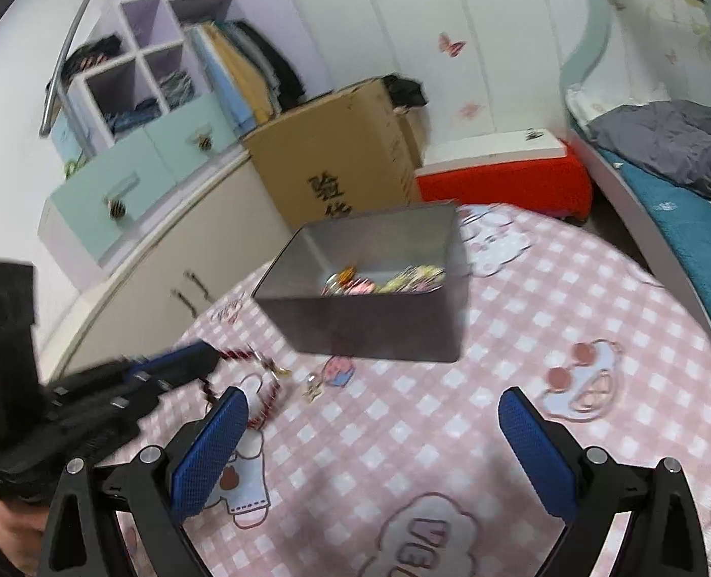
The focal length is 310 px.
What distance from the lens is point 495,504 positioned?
12.0 centimetres

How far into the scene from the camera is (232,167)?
934 mm

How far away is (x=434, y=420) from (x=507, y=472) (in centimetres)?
5.6

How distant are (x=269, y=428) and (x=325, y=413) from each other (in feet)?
0.159

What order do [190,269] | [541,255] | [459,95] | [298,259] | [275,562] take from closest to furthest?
[275,562]
[541,255]
[298,259]
[190,269]
[459,95]

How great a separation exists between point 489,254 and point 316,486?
225 mm

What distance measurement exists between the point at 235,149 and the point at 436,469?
47.82 inches

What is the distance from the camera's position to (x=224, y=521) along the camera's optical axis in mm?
162

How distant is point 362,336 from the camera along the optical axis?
0.680 ft

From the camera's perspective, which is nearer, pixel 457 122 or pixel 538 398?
pixel 538 398

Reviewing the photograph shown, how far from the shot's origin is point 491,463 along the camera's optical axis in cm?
13.8

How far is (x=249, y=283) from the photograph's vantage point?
1.258 feet

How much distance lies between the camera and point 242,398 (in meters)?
0.099

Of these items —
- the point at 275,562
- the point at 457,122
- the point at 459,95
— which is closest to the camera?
the point at 275,562

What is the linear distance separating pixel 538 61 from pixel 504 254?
1.426 m

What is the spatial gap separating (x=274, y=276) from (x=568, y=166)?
4.199 feet

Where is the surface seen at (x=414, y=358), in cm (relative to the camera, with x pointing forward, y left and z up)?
(20.6, -4.0, -4.7)

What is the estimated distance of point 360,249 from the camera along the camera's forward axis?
0.910 feet

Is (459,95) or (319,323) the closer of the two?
(319,323)

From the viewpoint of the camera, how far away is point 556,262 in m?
0.213

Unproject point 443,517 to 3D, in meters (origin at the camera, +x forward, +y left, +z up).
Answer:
(0.126, -0.044, -0.119)

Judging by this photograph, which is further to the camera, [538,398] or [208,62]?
[208,62]

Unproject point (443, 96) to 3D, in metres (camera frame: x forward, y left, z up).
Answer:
(1.257, -0.407, 0.926)
